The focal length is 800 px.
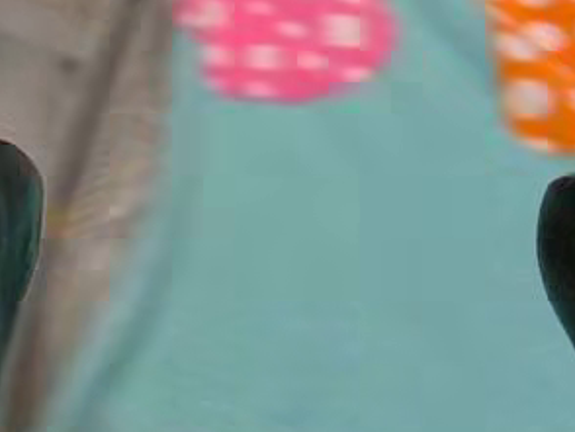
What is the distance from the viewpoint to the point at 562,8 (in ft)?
1.32

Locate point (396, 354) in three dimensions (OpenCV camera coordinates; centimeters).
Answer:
(3.5, 4.5, 26.7)

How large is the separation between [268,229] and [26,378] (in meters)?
0.10

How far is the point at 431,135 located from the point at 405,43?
0.05 metres

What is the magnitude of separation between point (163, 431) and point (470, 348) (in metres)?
0.11

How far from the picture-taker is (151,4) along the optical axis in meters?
0.34

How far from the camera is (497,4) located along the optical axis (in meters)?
0.40

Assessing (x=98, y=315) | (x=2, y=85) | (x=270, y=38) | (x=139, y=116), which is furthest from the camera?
(x=2, y=85)

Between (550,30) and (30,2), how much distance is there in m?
0.69

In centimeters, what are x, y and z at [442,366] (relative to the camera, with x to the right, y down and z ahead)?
(5.1, 4.9, 26.9)

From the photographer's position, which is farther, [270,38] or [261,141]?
[270,38]

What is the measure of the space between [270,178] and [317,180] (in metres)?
0.02

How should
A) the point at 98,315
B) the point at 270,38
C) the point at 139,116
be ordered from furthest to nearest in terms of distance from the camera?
the point at 270,38 → the point at 139,116 → the point at 98,315

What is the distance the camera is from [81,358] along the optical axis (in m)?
0.24

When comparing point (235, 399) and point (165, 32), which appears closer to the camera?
point (235, 399)

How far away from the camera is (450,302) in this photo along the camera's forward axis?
0.936 feet

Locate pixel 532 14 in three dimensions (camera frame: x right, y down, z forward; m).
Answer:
(0.123, -0.101, 0.400)

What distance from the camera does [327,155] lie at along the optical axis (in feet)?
1.02

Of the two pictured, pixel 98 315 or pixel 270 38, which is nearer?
pixel 98 315

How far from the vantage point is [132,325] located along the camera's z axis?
0.813ft

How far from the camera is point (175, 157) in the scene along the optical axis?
286mm

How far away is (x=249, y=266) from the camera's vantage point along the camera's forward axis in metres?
0.27

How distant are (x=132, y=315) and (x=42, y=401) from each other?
3.6cm
